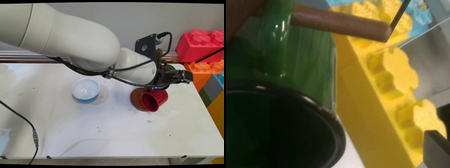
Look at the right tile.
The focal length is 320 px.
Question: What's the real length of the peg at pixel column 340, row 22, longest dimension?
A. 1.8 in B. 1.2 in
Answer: A

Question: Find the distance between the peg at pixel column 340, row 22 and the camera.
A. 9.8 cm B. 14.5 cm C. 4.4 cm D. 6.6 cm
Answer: B

